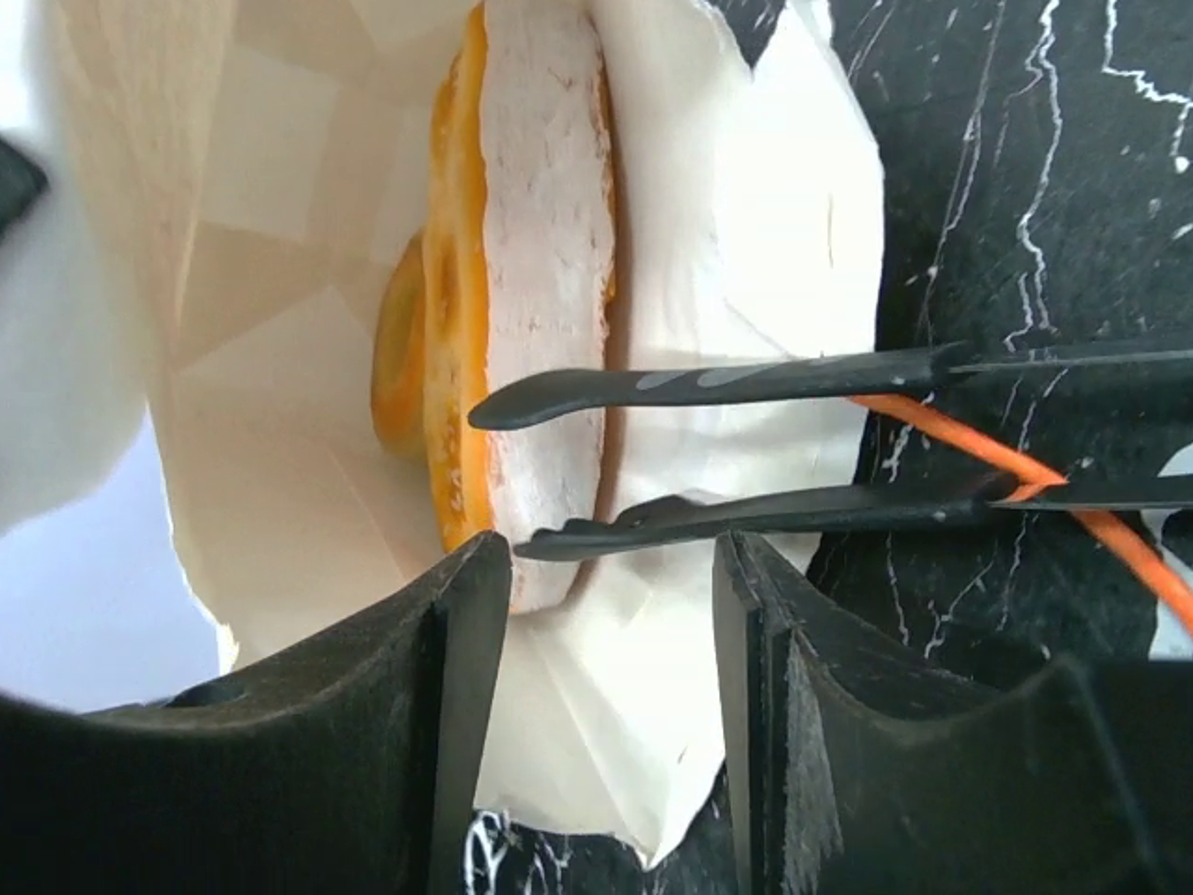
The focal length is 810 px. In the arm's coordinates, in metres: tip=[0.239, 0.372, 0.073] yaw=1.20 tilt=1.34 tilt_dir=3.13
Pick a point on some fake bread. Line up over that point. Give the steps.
Fake bread: pixel (517, 234)
Going straight down, the gripper lands at: (823, 570)
Offset right in the picture: about -0.062 m
Offset up in the picture: about 0.098 m
Picture right, in the arm's axes = (cos(yaw), sin(yaw)) = (cos(1.20), sin(1.20)) = (0.362, 0.932)
Picture up, in the arm's axes = (-sin(yaw), cos(yaw)) = (-0.932, 0.362)
Move = offset right * picture right + offset up * picture up = -0.062 * (0.362, 0.932) + 0.098 * (-0.932, 0.362) = (-0.114, -0.022) m
Goal = tip + move = (0.239, 0.372) + (-0.114, -0.022) = (0.125, 0.350) m
Length of the move = sqrt((-0.114)^2 + (-0.022)^2) = 0.116 m
Lined up to begin with (within 0.02 m)? 0.116 >= 0.02, so no
